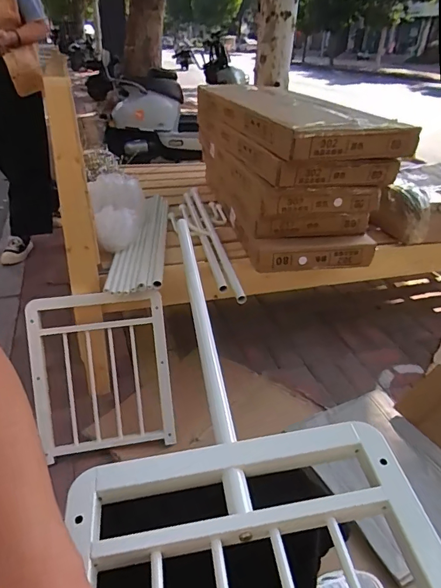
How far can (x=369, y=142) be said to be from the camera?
3.474ft

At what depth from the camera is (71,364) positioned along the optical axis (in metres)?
1.216

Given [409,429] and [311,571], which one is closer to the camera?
[311,571]

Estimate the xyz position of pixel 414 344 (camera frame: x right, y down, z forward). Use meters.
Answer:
(0.770, 0.202, 1.639)

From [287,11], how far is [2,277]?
6.564 feet

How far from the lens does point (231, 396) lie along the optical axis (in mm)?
1350

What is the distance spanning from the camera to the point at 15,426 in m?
0.385

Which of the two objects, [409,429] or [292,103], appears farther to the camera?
[292,103]

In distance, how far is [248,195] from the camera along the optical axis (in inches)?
50.83

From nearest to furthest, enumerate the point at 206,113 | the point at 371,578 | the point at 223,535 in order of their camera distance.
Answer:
1. the point at 223,535
2. the point at 371,578
3. the point at 206,113

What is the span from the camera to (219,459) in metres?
0.454

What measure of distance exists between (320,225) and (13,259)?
5.265ft

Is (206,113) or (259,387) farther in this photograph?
(206,113)

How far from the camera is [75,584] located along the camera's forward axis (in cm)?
33.6

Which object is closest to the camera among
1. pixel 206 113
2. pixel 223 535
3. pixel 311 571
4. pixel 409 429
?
pixel 223 535

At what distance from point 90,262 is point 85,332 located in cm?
19.1

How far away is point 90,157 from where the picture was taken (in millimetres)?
1868

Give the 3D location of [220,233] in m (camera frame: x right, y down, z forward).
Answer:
(-0.001, -0.215, 1.476)

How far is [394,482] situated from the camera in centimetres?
42.6

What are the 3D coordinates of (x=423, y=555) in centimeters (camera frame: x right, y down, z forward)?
(18.5, 23.8, 37.7)

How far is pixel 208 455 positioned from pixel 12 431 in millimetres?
202

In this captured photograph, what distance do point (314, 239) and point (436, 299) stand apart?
3.525 ft

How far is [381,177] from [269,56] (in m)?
1.448
